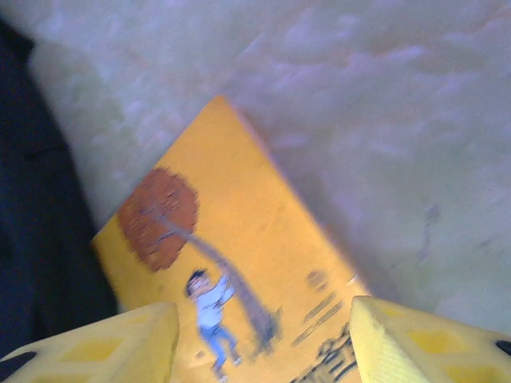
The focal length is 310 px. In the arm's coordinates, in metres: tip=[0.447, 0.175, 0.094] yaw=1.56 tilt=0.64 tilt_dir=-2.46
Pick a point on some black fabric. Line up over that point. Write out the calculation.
Black fabric: pixel (56, 290)
Going straight down, the gripper lands at: (316, 273)
Gap right in the image ≈ -0.142 m
Gap up in the image ≈ -0.014 m
Image right, in the arm's axes = (cos(yaw), sin(yaw)) = (cos(1.56), sin(1.56)) = (0.011, 1.000)
Image up, in the arm's axes = (-sin(yaw), cos(yaw)) = (-1.000, 0.011)
Move = gap right × image right + gap up × image up = -0.142 × (0.011, 1.000) + (-0.014) × (-1.000, 0.011) = (0.012, -0.142) m
Target = tip + move = (0.447, 0.175) + (0.012, -0.142) = (0.459, 0.033) m
Distance to move = √(0.012² + (-0.142)²) = 0.143 m
Lined up already (within 0.02 m)? 0.143 ≥ 0.02, so no
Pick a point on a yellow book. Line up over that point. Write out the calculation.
Yellow book: pixel (213, 237)
Going straight down, the gripper lands at: (316, 273)
Gap right in the image ≈ -0.057 m
Gap up in the image ≈ 0.015 m
Image right, in the arm's axes = (cos(yaw), sin(yaw)) = (cos(1.56), sin(1.56)) = (0.011, 1.000)
Image up, in the arm's axes = (-sin(yaw), cos(yaw)) = (-1.000, 0.011)
Move = gap right × image right + gap up × image up = -0.057 × (0.011, 1.000) + 0.015 × (-1.000, 0.011) = (-0.016, -0.057) m
Target = tip + move = (0.447, 0.175) + (-0.016, -0.057) = (0.431, 0.118) m
Distance to move = √((-0.016)² + (-0.057)²) = 0.059 m
Lined up already (within 0.02 m)? 0.059 ≥ 0.02, so no
